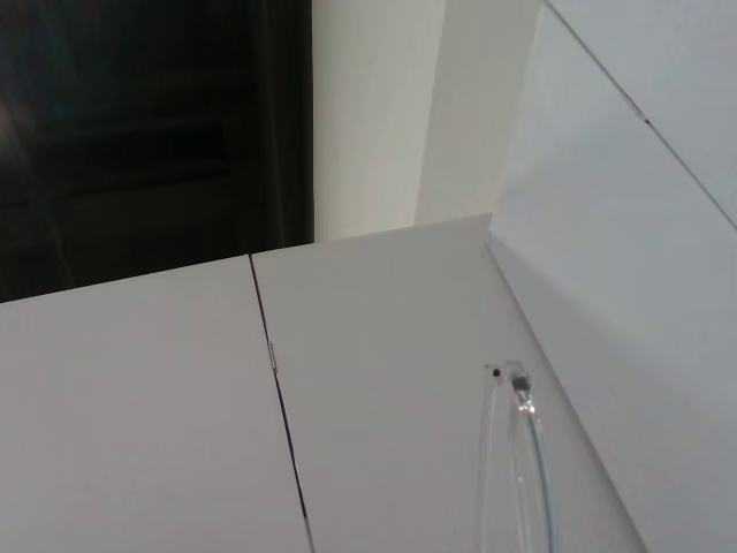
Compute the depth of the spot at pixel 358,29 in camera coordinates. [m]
2.045 m.
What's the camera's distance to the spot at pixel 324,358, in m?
0.938 m.
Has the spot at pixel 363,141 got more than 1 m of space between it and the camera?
Yes.
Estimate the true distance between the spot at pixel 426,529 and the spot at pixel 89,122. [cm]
296.4 cm.
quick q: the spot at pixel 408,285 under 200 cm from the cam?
Yes.
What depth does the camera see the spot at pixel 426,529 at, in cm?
80.7 cm.
